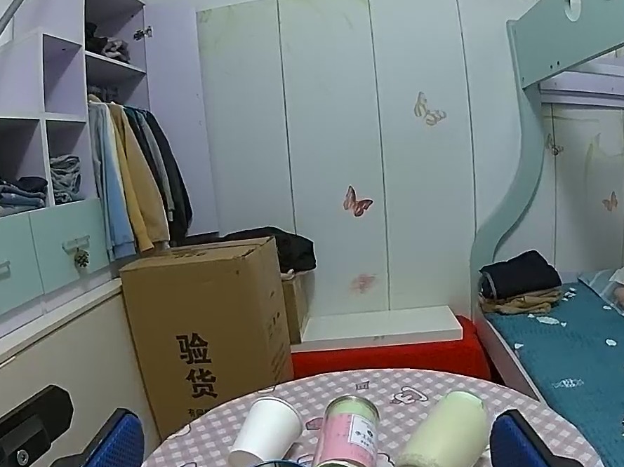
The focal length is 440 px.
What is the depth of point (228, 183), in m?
1.872
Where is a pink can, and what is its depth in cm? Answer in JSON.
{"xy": [350, 454], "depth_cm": 40.8}
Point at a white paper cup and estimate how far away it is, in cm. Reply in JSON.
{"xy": [264, 434], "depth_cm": 47.9}
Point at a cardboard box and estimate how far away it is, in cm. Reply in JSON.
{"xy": [210, 327], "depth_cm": 127.0}
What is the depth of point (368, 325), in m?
1.780
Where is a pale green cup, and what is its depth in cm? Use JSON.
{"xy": [443, 444], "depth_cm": 39.8}
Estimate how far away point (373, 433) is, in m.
0.463
